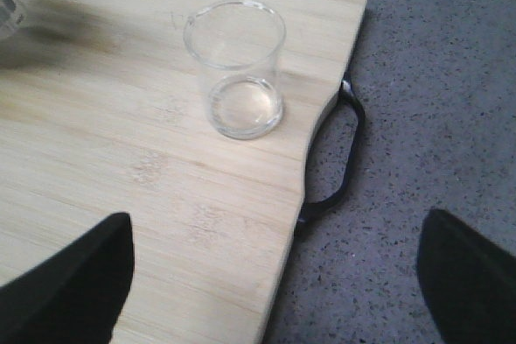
Moving straight along its axis, the tool tip reaches the level of the black handle after 0.091 metres.
Seen from the wrist camera, the black handle is offset from the fingertips by 0.015 metres to the right.
